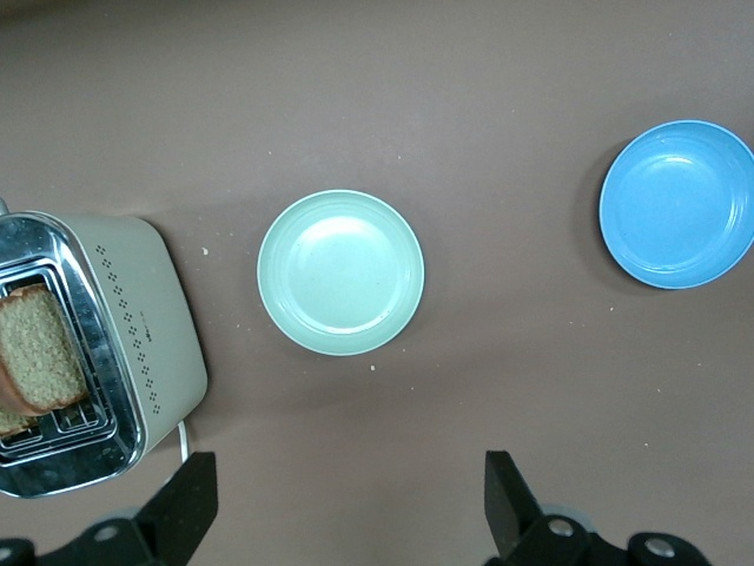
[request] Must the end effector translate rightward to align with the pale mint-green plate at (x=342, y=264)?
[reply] nope
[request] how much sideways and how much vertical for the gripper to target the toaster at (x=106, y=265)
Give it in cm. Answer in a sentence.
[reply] Aligning the claw with the toaster at (x=106, y=265) in the gripper frame takes 24.3 centimeters to the left and 6.0 centimeters up.
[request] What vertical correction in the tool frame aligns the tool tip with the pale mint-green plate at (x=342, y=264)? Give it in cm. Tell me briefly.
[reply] Move 5.5 centimeters up.
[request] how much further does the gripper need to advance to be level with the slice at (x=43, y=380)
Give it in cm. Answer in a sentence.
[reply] Depth-wise, along the approach, the slice at (x=43, y=380) lies in front of the fingers by 21.1 centimeters.
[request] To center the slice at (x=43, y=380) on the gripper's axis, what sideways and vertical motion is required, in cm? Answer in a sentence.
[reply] The gripper should go 27.2 centimeters to the left and 3.4 centimeters down.
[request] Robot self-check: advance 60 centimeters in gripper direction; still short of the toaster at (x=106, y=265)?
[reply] nope
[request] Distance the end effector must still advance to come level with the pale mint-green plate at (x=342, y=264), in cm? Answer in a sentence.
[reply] The gripper's remaining advance to be level with the pale mint-green plate at (x=342, y=264) is 40.4 centimeters.
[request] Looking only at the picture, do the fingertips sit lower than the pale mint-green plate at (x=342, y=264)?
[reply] Yep.
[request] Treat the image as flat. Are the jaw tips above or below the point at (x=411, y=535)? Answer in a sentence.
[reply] In the image, the jaw tips are above the point at (x=411, y=535).
